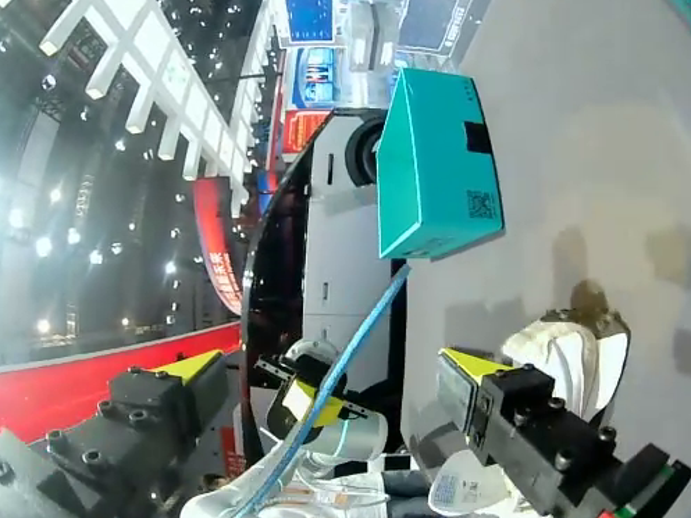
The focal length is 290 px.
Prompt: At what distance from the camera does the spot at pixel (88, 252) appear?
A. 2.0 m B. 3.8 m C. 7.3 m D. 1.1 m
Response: B

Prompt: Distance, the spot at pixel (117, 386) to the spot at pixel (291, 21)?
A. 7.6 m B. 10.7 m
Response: A

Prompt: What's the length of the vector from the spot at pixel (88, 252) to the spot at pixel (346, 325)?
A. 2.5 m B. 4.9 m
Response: B

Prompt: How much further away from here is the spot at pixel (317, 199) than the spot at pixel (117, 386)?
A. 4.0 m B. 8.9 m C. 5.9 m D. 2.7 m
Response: D

